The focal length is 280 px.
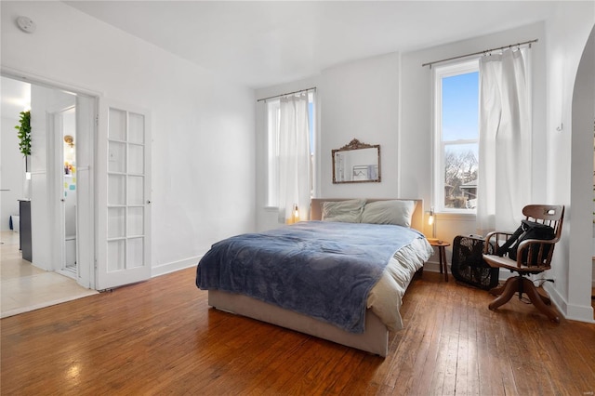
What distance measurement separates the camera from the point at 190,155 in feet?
13.8

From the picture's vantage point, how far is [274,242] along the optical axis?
2514 millimetres

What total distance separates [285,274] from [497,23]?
373cm

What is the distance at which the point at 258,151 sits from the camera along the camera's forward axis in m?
5.41

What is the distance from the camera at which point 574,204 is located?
235 cm

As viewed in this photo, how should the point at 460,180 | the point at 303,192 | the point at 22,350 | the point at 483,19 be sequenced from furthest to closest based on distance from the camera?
the point at 303,192, the point at 460,180, the point at 483,19, the point at 22,350

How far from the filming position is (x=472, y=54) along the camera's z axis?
3.56 metres

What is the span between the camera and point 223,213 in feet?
15.7

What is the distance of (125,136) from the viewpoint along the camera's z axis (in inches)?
131

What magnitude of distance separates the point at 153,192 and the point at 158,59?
178cm

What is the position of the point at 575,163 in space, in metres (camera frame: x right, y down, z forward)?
(2.31, -0.29, 2.34)

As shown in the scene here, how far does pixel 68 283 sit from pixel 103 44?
2.76 metres

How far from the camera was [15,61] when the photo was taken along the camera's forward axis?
2.48 metres

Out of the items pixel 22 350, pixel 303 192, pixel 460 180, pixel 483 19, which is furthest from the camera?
pixel 303 192

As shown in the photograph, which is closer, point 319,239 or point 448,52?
point 319,239

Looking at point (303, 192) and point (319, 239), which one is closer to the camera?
point (319, 239)

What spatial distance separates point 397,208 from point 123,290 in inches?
134

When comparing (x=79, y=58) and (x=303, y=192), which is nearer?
(x=79, y=58)

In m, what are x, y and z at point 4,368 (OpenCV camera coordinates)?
(-1.77, 1.03, 1.69)

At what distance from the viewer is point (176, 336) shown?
6.91 feet

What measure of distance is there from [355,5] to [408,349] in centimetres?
318

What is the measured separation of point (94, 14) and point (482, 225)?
5000mm

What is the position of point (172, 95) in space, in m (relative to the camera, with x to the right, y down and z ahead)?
(-1.75, -1.43, 3.92)
